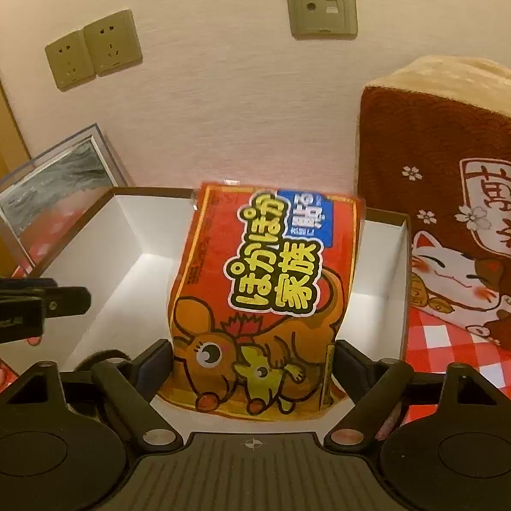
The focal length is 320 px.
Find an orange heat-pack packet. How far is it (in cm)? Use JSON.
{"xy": [261, 289], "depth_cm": 14.1}
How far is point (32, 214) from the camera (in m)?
0.39
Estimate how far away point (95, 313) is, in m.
0.37
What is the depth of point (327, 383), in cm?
12.5
